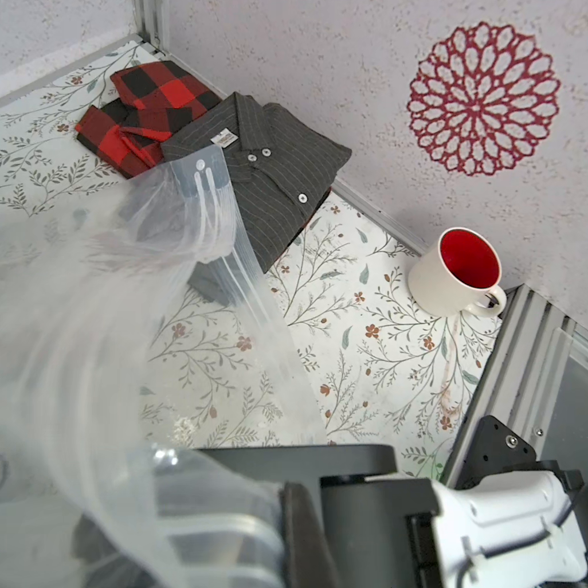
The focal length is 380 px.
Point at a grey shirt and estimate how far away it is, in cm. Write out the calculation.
Position in the image: (286, 160)
Endpoints: (216, 106), (311, 215)
Apparent span = √((311 − 216)² + (215 − 106)²) = 145 px
Actual span ≈ 20.5 cm
Depth = focal length × actual span ÷ apparent span = 380 × 20.5 ÷ 145 = 53.7 cm
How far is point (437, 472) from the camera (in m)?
0.432
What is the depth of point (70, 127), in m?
0.514
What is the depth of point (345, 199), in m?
0.603
